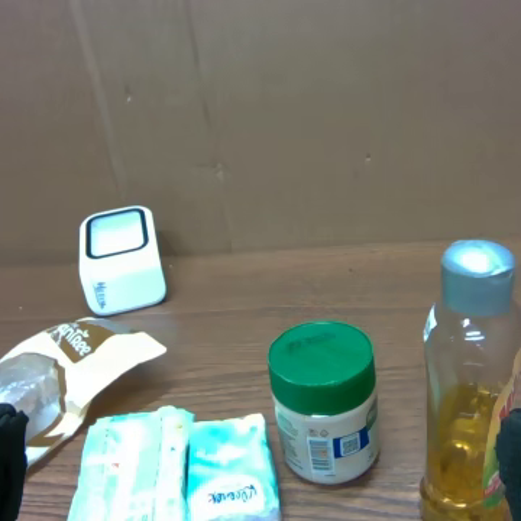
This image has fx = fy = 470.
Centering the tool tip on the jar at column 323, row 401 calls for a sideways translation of 2.7 cm to the right.
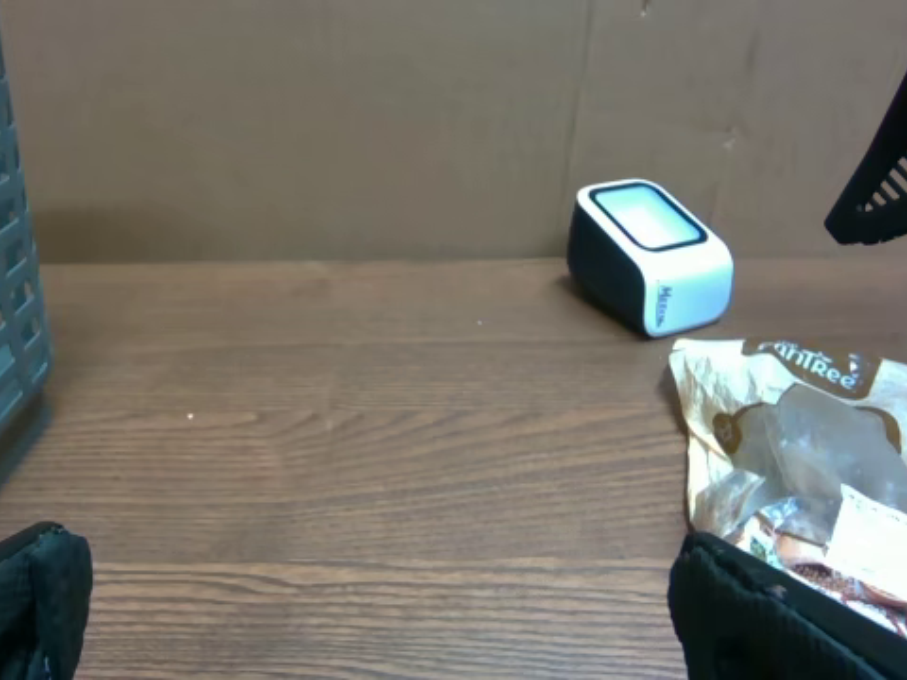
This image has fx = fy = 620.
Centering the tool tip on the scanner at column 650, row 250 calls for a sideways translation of 21.0 cm to the right.
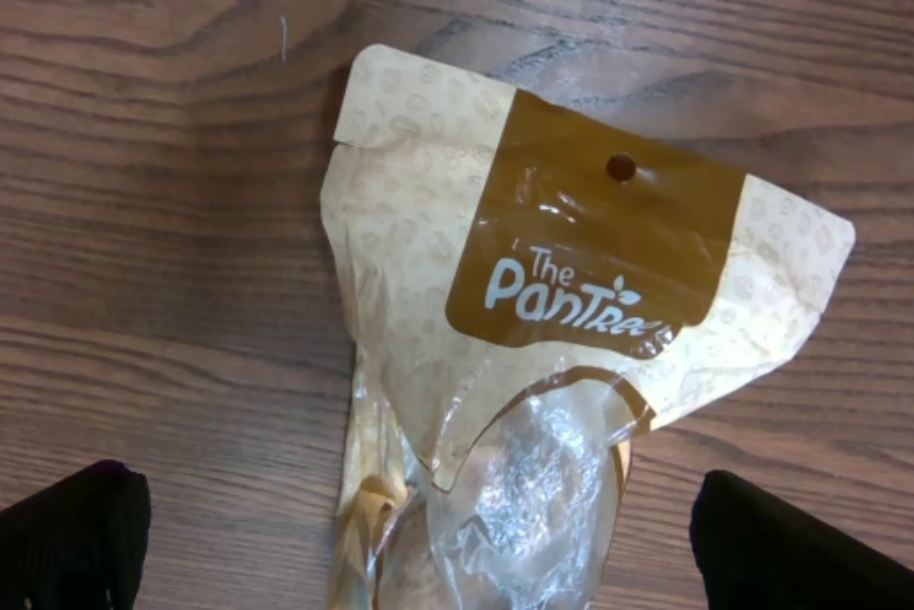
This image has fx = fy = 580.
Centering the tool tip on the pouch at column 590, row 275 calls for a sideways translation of 4.6 cm to the right.
